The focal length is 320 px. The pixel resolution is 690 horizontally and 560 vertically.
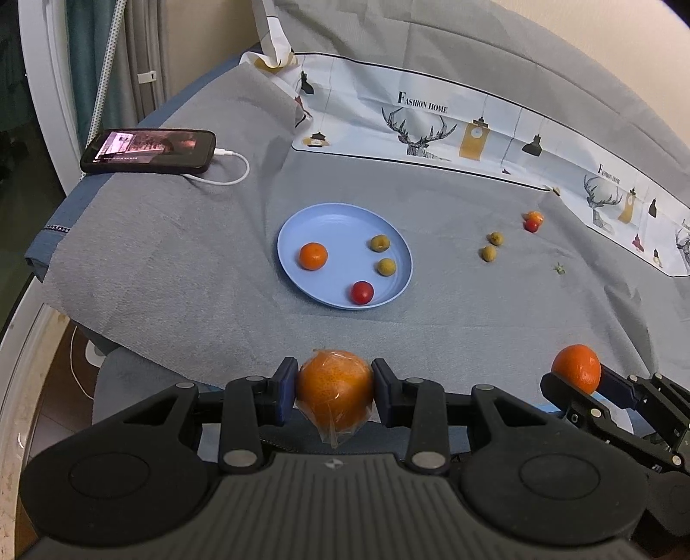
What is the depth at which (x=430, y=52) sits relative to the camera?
1.833 ft

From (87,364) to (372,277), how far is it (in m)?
0.86

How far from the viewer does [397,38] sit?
0.55 m

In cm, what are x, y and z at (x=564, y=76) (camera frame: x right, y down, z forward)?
(57.3, -53.3, 51.6)

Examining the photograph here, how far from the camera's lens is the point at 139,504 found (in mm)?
40

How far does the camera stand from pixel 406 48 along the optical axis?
0.56 m

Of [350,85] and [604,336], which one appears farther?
[350,85]

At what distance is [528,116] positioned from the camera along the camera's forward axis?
0.61 m

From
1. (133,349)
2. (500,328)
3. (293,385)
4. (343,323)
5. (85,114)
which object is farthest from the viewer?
(85,114)

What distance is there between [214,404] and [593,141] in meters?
1.01

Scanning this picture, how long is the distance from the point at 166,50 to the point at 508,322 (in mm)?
1186

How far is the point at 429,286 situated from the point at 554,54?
695mm

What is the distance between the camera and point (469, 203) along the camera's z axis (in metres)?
0.62

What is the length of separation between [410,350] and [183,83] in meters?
1.07

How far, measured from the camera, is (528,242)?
59.3 centimetres

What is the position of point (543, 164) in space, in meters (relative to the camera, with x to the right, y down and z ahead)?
(0.566, -0.337, 0.696)

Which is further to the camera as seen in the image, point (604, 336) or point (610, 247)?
point (610, 247)

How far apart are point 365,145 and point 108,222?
1.923 feet

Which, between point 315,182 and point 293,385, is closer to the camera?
point 293,385

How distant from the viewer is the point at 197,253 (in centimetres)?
30.4

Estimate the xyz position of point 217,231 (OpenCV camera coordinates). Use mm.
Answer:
(-132, -64, 340)

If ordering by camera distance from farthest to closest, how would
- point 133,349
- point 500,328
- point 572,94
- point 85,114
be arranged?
point 85,114 → point 572,94 → point 500,328 → point 133,349

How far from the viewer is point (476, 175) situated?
2.198 ft
